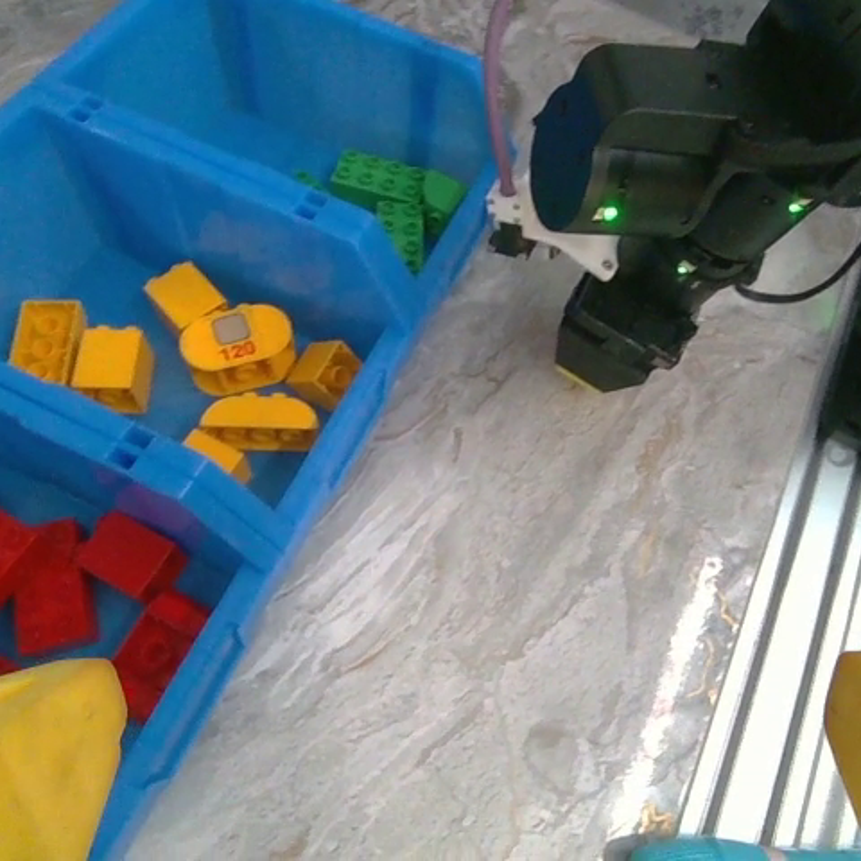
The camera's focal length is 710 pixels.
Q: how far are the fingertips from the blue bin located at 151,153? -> 36.2cm.
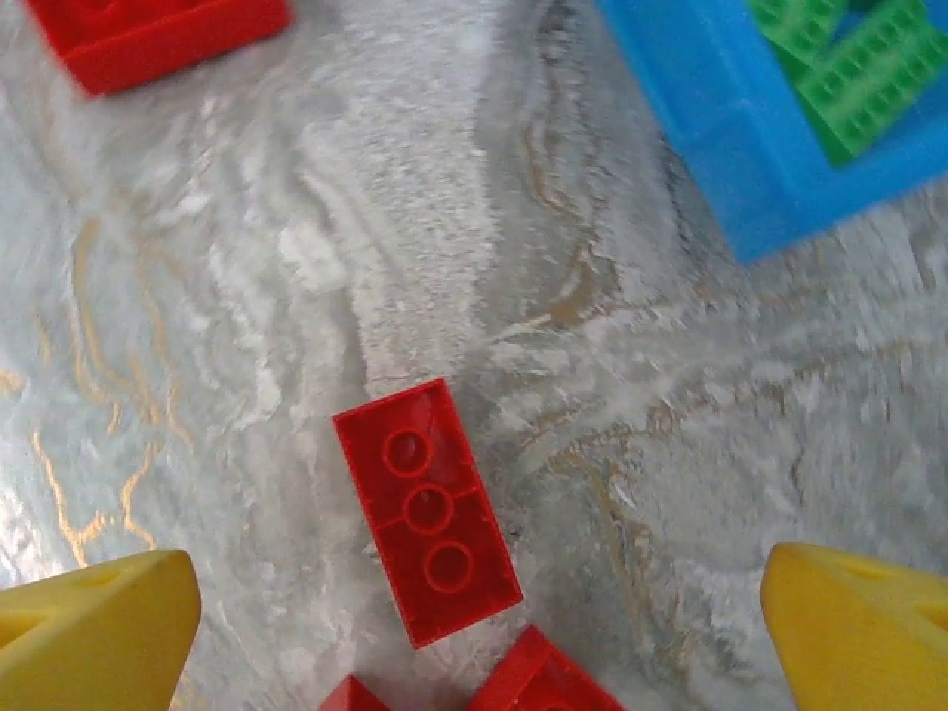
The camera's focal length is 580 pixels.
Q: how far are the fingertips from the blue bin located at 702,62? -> 14.6cm.
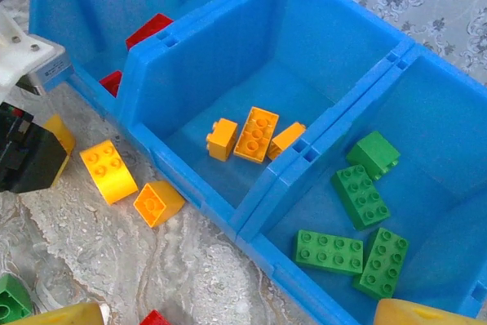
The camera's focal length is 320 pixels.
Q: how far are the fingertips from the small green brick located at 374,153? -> 29.0cm.
